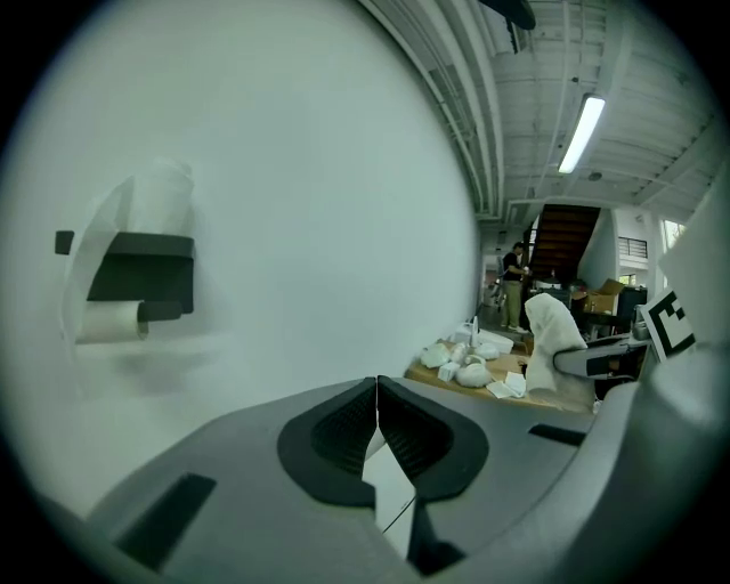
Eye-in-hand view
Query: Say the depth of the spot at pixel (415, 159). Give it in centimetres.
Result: About 68.3 centimetres from the camera.
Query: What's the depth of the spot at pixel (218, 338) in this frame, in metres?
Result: Somewhere near 0.212 metres.
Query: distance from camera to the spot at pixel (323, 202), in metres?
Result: I'd estimate 0.342 metres.
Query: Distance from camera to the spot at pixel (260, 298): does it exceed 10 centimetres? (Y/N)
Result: Y.
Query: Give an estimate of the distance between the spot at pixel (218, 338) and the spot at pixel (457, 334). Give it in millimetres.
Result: Straight line: 1398 millimetres.
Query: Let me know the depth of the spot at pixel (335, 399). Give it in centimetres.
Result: That's 7.7 centimetres.
